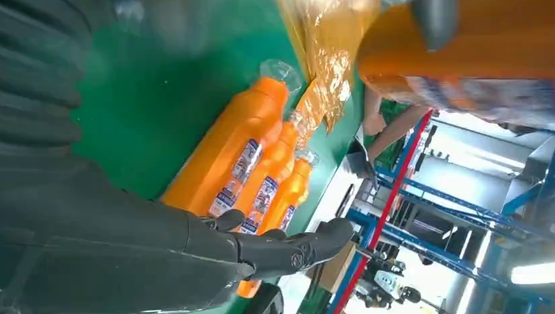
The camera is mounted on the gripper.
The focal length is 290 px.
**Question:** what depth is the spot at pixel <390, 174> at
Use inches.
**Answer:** 99.7 inches

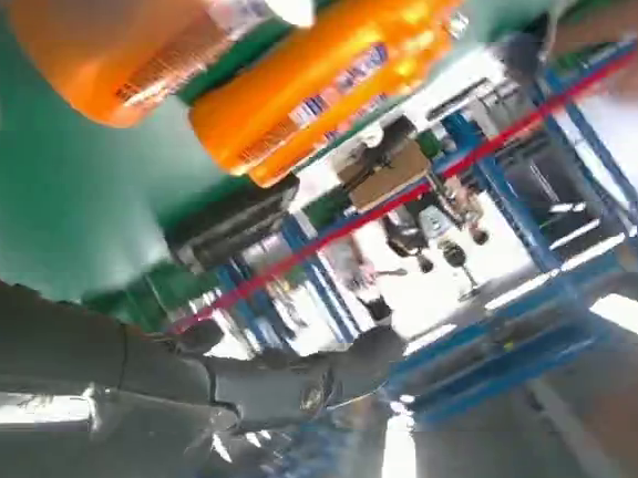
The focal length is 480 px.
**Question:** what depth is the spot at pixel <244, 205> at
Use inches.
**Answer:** 31.6 inches

